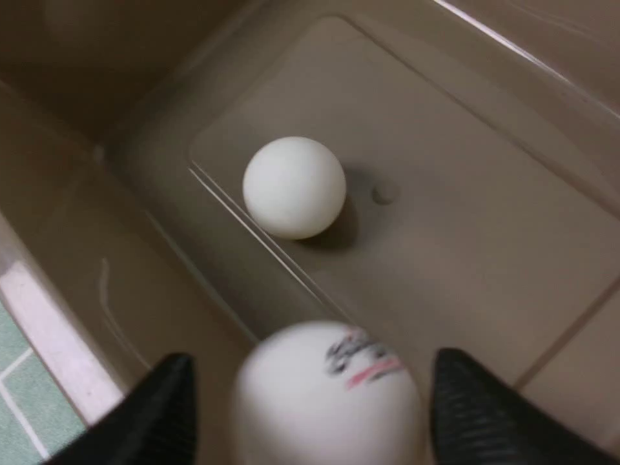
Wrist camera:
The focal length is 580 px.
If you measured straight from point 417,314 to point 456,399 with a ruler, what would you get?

~125 millimetres.

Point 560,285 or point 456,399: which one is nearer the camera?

Point 456,399.

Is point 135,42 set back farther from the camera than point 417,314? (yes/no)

Yes.

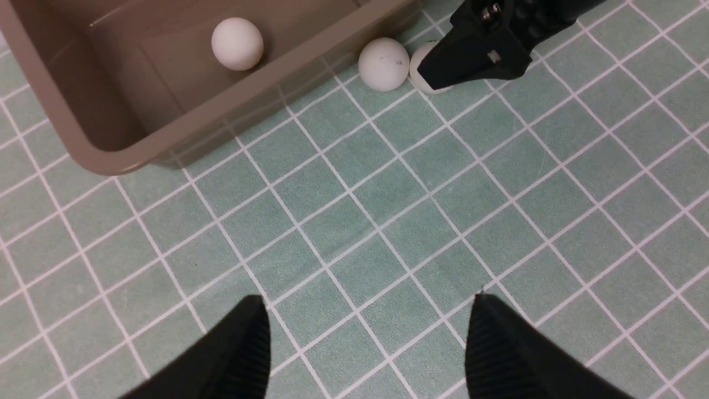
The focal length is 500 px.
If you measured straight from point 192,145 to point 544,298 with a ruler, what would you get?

~274 millimetres.

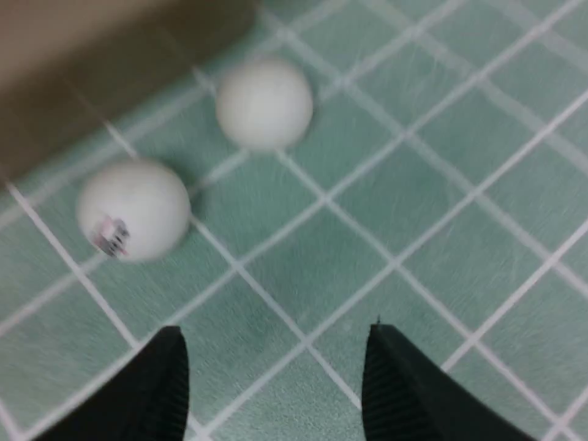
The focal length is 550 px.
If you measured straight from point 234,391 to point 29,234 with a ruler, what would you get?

~127 millimetres.

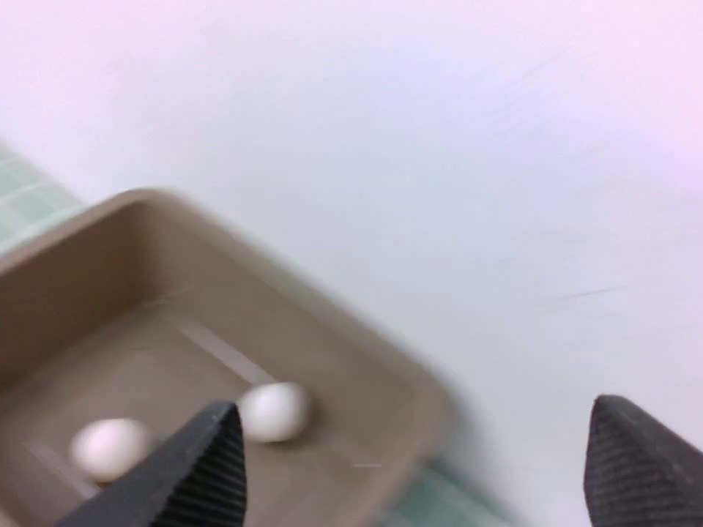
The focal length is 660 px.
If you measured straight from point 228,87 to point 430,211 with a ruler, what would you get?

~147 millimetres.

